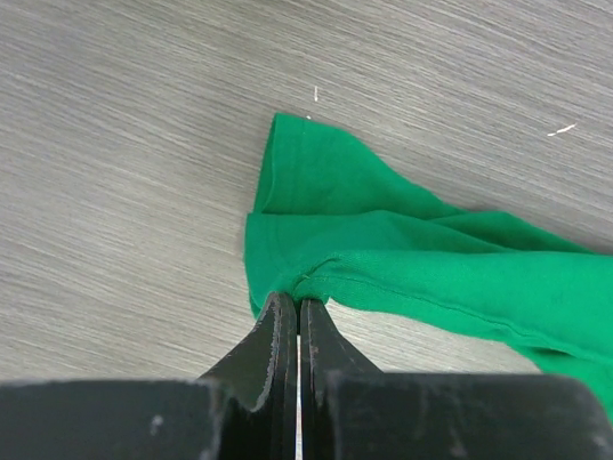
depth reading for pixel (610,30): 33.2 cm
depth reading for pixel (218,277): 33.8 cm
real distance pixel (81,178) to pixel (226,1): 16.5 cm
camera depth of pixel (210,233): 33.5 cm
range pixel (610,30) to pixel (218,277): 34.3 cm
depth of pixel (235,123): 32.9 cm
